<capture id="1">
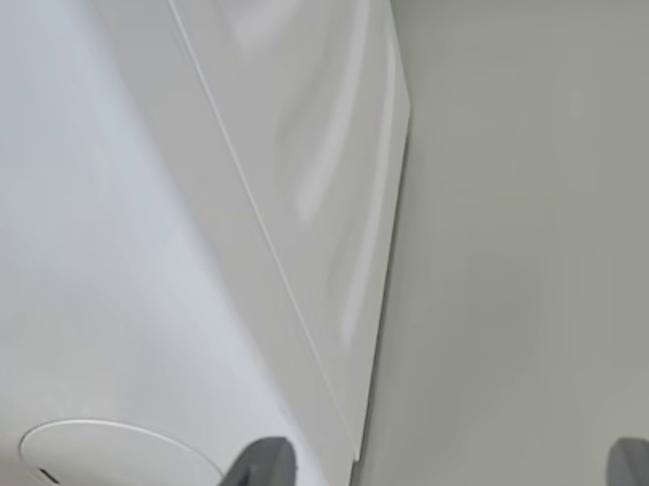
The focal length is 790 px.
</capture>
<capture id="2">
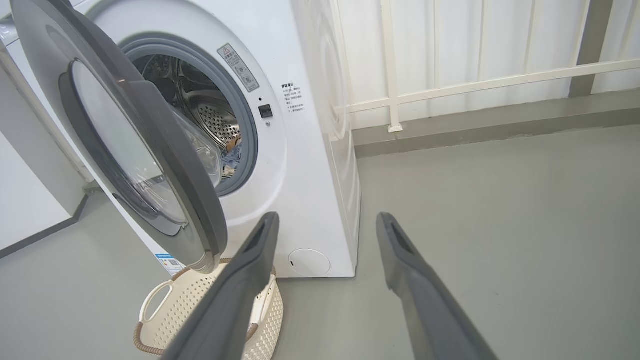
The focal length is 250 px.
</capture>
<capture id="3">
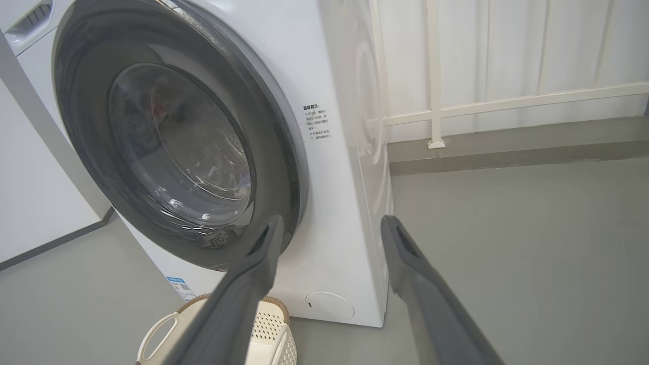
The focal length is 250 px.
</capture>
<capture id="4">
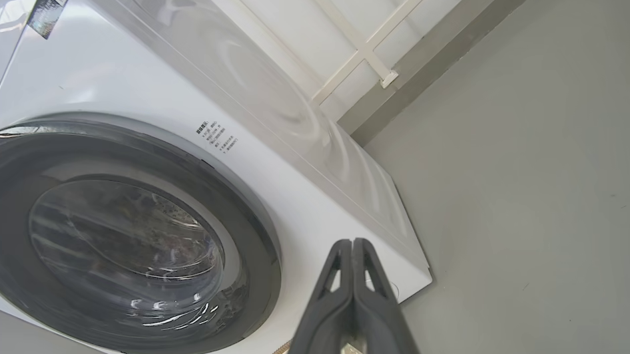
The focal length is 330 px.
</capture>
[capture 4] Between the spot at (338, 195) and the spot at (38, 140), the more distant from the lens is the spot at (338, 195).
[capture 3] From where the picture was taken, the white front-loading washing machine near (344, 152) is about 32.5 centimetres away.
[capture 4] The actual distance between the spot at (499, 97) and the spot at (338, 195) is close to 55.8 centimetres.
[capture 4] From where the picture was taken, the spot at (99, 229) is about 54.3 centimetres away.
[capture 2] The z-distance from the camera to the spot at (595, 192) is 65.7 centimetres.
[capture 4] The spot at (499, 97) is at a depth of 78.1 centimetres.
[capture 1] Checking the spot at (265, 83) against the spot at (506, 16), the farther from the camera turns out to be the spot at (506, 16).
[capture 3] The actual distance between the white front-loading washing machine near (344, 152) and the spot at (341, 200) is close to 7.5 centimetres.
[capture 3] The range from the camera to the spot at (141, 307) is 74.4 centimetres.
